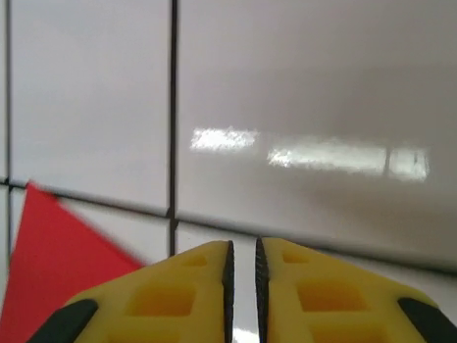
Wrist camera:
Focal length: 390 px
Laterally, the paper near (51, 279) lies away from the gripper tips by 8.5cm to the left.
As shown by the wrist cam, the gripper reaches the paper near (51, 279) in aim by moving down.
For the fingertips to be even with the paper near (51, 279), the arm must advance 5.2cm.
